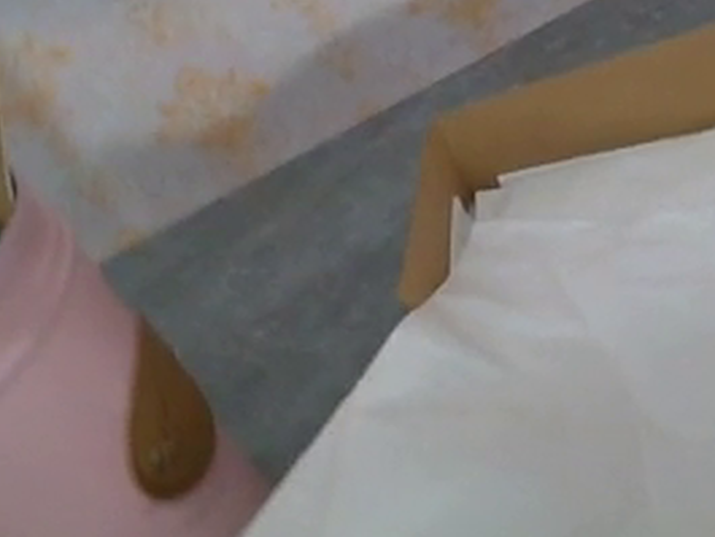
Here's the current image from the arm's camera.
1. Nearer to camera: the spot at x=465, y=419, or the spot at x=484, y=174?
the spot at x=465, y=419
2. Depth of the spot at x=438, y=441 from the viewer?
about 0.279 m
3. Distance from camera: which is greater, the spot at x=182, y=55 or the spot at x=532, y=392?
the spot at x=182, y=55
4. Please tell me whether the spot at x=570, y=6 or the spot at x=427, y=381 is farther from the camera.
the spot at x=570, y=6
